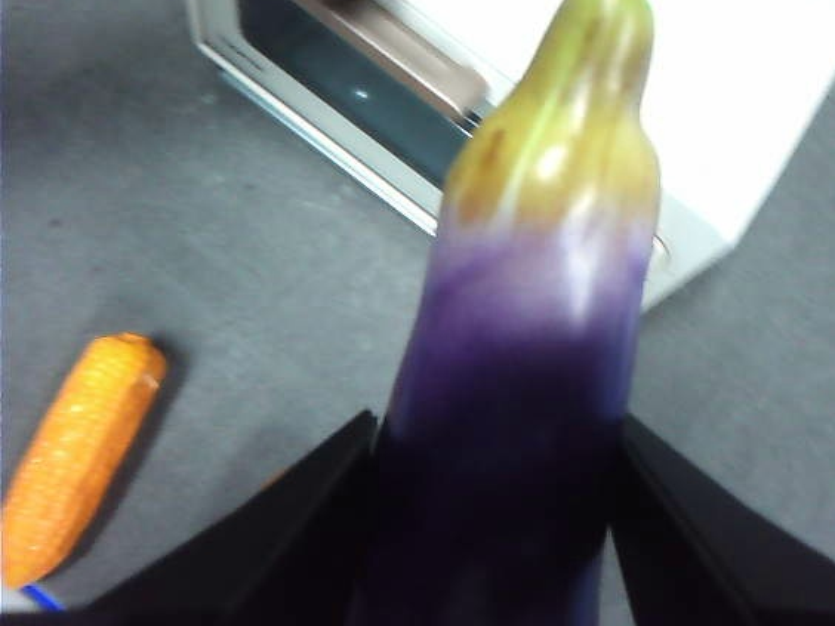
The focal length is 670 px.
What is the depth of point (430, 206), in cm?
46.5
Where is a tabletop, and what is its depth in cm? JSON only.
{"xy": [178, 213], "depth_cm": 45.8}
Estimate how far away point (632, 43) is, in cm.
10.1
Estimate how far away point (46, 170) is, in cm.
44.6
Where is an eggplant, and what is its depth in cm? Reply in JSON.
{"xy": [526, 360], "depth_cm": 9.1}
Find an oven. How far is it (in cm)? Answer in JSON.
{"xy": [695, 79], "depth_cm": 34.9}
